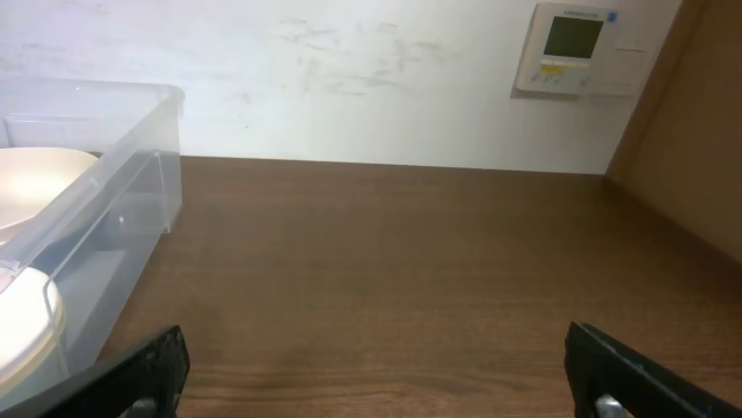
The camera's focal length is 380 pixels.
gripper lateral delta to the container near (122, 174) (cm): 17.8 left
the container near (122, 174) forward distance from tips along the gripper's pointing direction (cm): 18.1
